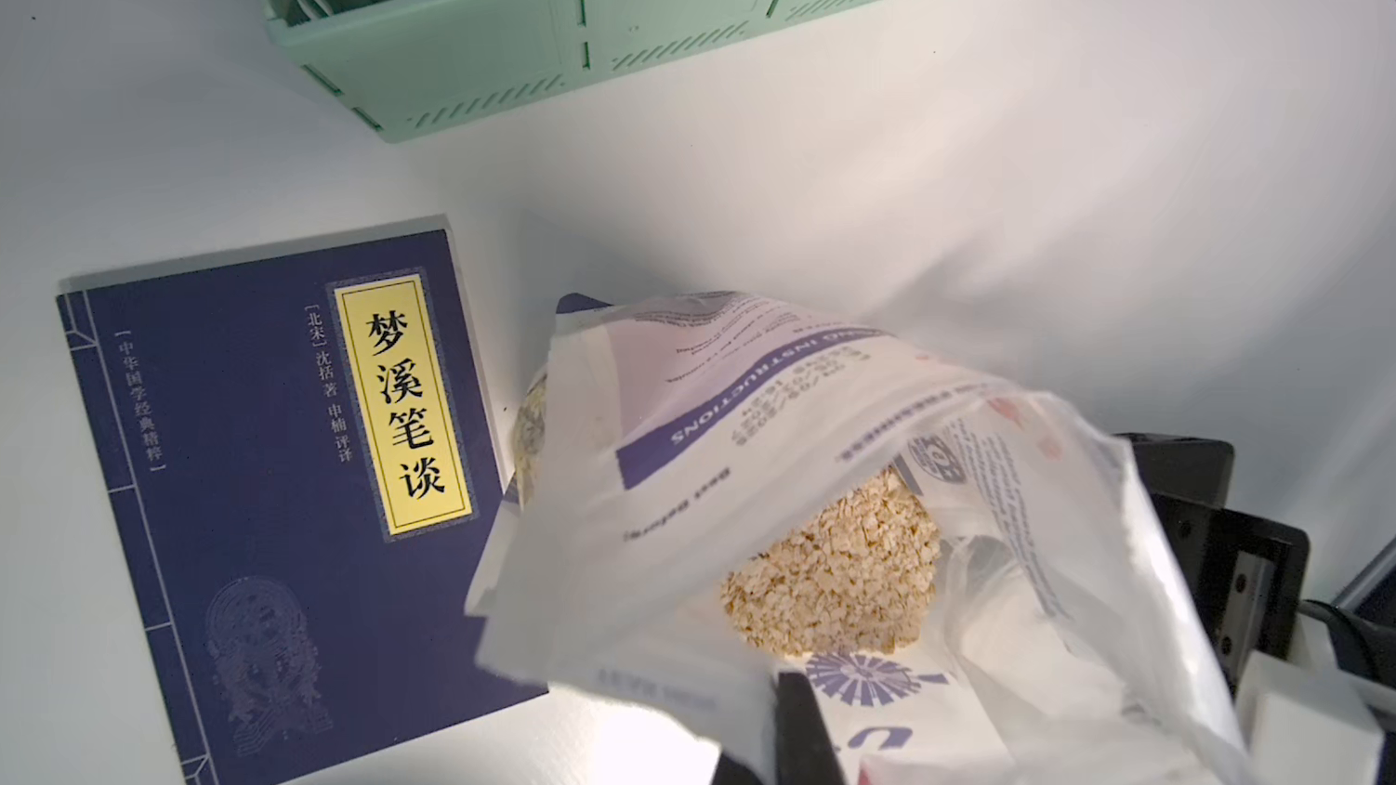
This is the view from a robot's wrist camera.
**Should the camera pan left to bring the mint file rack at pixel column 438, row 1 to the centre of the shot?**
yes

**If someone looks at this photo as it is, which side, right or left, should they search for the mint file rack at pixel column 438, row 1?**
left

